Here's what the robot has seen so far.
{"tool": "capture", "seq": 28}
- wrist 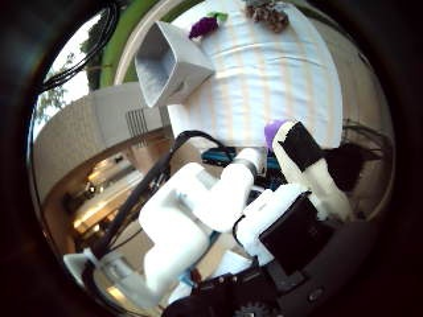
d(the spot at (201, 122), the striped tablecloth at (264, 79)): 280 mm.
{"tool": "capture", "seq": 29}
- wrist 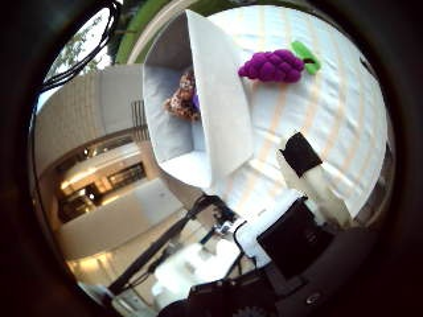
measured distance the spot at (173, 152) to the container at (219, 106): 245 mm.
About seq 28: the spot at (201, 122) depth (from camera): 408 mm.
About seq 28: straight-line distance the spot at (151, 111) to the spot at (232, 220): 1670 mm.
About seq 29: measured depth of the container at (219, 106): 125 mm.
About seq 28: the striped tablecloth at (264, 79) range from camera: 216 mm.
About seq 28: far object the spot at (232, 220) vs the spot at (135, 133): The spot at (135, 133).
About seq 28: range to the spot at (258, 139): 306 mm.
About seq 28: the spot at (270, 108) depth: 245 mm.
